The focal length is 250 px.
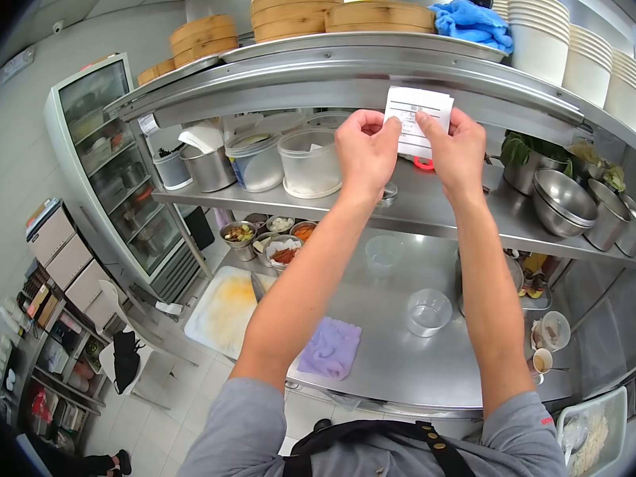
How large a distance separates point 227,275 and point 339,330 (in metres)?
0.490

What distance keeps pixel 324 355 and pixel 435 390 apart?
362 mm

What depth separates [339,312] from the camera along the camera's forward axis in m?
0.899

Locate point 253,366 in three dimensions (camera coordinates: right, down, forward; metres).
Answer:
(-0.077, 0.149, 0.254)

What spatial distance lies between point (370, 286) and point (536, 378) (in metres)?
0.714

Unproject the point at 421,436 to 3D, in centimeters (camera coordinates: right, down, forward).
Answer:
(14.0, 28.1, 24.0)

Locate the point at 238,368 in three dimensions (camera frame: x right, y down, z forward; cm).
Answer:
(-9.9, 15.8, 25.9)

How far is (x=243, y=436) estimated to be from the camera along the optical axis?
6.81 inches

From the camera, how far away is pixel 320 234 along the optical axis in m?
0.263

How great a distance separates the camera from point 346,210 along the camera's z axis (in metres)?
0.250

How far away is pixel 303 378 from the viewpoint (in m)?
0.645

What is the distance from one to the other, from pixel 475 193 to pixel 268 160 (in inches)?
16.40

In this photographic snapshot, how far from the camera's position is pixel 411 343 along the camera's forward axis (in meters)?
0.746

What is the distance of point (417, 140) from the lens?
267 millimetres

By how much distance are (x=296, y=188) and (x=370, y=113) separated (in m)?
0.248

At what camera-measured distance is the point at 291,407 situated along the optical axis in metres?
1.242

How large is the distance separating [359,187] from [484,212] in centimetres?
14.4

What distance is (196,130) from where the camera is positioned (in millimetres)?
440
